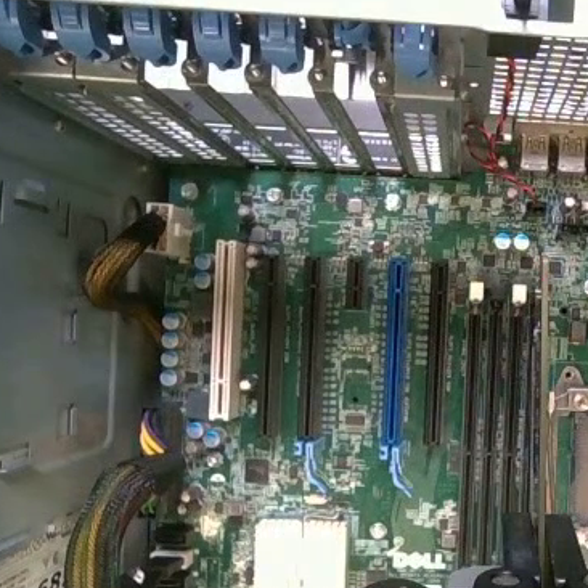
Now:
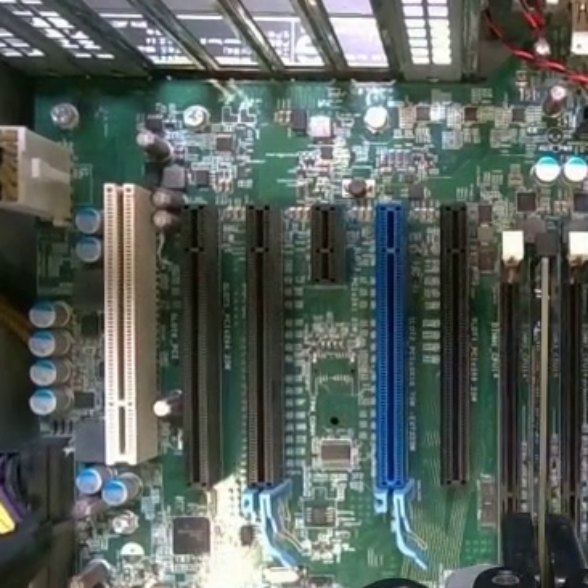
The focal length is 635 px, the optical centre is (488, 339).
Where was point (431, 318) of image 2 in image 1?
[422, 335]
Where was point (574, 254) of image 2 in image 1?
[515, 300]
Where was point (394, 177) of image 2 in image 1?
[402, 240]
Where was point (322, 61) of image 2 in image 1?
[357, 162]
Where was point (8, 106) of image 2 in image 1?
[154, 184]
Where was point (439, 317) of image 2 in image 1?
[427, 334]
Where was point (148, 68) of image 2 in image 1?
[245, 163]
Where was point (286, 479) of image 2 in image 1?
[322, 436]
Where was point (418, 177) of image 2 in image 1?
[418, 241]
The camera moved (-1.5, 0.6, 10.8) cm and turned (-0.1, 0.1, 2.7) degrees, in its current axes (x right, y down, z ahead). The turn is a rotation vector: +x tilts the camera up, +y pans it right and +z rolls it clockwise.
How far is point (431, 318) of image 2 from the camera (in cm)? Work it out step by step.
In image 1: (422, 335)
Lens distortion: small
Corrected for the turn = (422, 335) rotated by (0.1, -0.1, -2.7) degrees = (421, 337)
Disparity in y = 337 - 318 = 19 px
Pixels from centre = 337 - 339 = -2 px
Depth = (focal length · move down - pixels from centre · move ahead) / disparity = (635 · 0.6 - (-2) · 10.8) / 19 = (381 - (-21.6)) / 19 = 402.6 / 19 = 21.2 cm
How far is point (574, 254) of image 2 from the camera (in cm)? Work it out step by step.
In image 1: (515, 300)
Lens distortion: small
Corrected for the turn = (515, 300) rotated by (0.1, -0.1, -2.7) degrees = (512, 298)
Disparity in x = 512 - 574 = -62 px
Pixels from centre = 512 - 488 = 24 px
Depth = (focal length · move right - pixels from centre · move ahead) / disparity = (635 · (-1.5) - 24 · 10.8) / (-62) = (-952.5 - 259.2) / (-62) = -1211.7 / (-62) = 19.5 cm
